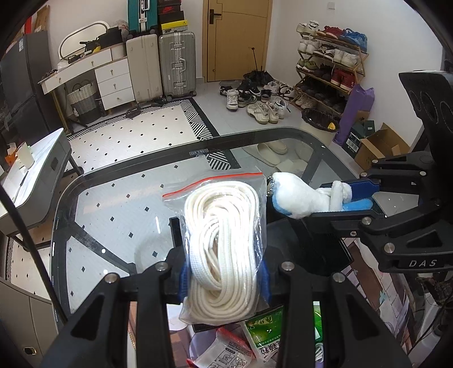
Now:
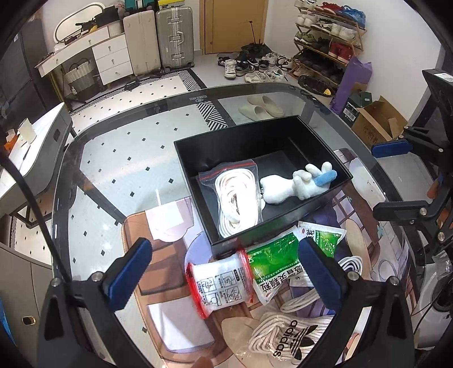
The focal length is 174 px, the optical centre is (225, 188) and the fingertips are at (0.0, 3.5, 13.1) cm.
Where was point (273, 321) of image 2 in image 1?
out of view
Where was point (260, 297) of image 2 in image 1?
[258, 358]
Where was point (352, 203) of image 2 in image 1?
[357, 276]
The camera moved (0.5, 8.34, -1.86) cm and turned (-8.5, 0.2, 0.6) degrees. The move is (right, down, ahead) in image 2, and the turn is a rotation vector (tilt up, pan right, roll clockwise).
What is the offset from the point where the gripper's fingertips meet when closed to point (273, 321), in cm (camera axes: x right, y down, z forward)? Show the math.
Match in image 1: out of view, so can't triangulate
Estimated depth ≈ 12.9 cm
Right of the camera ≈ 4.7 cm
Down from the camera ≈ 13.1 cm
From the fingertips = (right, down, depth) − fingertips = (4.7, 13.1, 12.9) − (0.0, 3.5, 13.1) = (4.7, 9.6, -0.2) cm
Between the fingers? no
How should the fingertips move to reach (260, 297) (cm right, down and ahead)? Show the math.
Match in image 1: (258, 358)
Lens distortion: too large to triangulate
Estimated depth ≈ 15.1 cm
Right of the camera ≈ 3.6 cm
Down from the camera ≈ 11.3 cm
From the fingertips = (right, down, depth) − fingertips = (3.6, 11.3, 15.1) − (0.0, 3.5, 13.1) = (3.6, 7.8, 2.0) cm
Between the fingers? no
